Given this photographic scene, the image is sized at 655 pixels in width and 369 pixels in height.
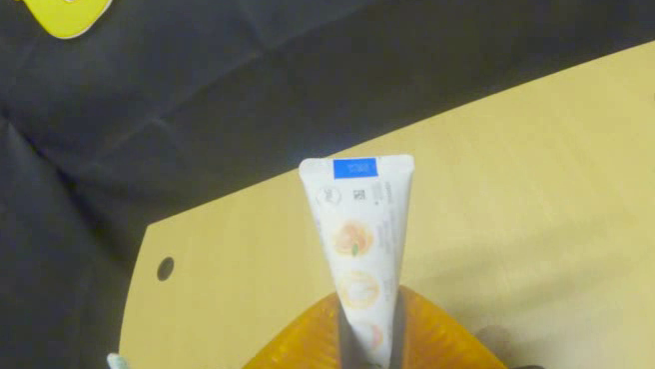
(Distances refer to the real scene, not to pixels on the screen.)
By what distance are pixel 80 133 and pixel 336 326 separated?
921 millimetres

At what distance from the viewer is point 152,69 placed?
22.15 inches

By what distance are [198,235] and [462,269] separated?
444 mm

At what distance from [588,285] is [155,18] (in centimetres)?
76.5

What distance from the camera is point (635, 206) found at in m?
0.233

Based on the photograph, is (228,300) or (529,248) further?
(228,300)

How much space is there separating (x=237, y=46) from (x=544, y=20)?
1.721 ft

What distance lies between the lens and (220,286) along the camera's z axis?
1.482ft

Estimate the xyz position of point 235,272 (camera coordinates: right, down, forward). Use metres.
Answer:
(-0.137, 0.144, 0.455)

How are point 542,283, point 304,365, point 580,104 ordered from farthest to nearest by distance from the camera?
point 580,104
point 542,283
point 304,365

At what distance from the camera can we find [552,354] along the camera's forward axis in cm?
20.2

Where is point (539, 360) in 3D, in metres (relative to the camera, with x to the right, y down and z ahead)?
(0.183, 0.178, 0.205)

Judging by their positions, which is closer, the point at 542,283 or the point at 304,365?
the point at 304,365

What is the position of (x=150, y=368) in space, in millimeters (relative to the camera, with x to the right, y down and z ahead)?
(-307, 342, 404)

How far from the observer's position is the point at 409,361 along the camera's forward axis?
0.273 ft

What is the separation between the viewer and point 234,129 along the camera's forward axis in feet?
2.183

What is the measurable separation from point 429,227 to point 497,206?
0.271ft

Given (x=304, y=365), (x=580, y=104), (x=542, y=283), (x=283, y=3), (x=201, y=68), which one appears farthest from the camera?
(x=201, y=68)

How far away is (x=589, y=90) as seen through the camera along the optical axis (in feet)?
1.149

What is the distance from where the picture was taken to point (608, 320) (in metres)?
0.191

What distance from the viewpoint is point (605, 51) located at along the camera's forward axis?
0.406 meters

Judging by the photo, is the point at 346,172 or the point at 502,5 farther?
the point at 502,5

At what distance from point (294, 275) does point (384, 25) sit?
1.413 ft
